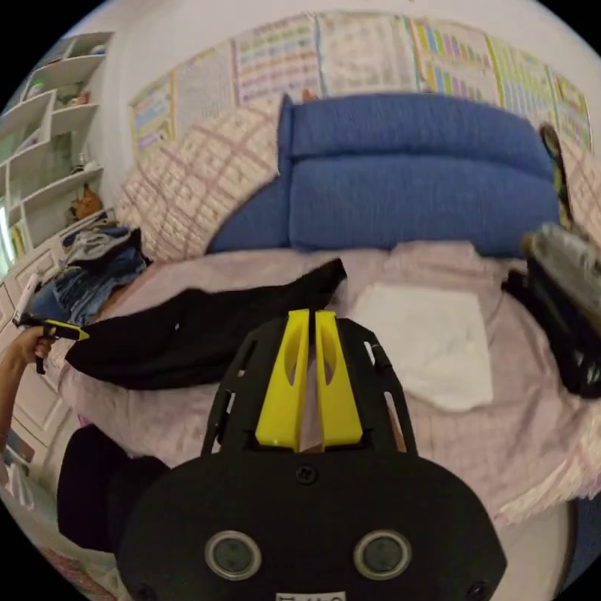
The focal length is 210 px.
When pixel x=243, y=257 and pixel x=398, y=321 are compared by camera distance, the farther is pixel x=243, y=257.
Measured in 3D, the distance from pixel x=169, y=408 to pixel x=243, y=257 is 822 millimetres.
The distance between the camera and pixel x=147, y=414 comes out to 399 millimetres.
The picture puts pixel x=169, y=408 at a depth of 409 millimetres.
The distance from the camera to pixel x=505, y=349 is 373 millimetres.
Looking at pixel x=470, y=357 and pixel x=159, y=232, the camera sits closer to pixel x=470, y=357.
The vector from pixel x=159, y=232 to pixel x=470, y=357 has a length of 1618 millimetres.
